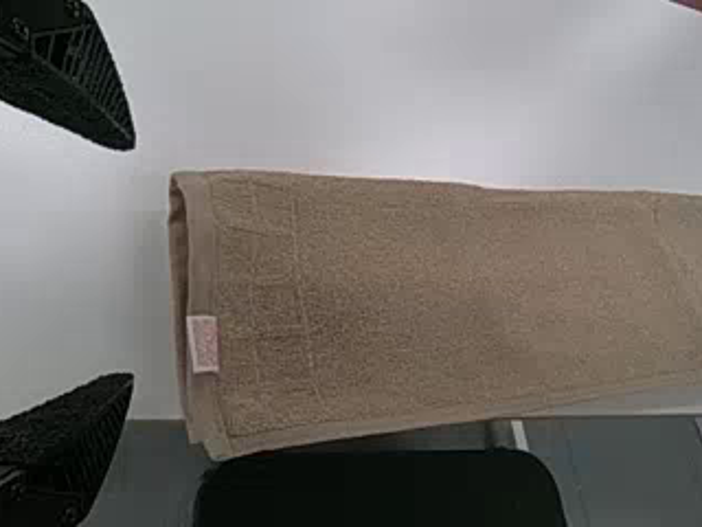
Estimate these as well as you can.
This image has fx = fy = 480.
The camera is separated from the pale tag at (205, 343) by 24 cm.
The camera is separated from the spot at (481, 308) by 32 cm.
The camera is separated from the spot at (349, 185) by 33 cm.
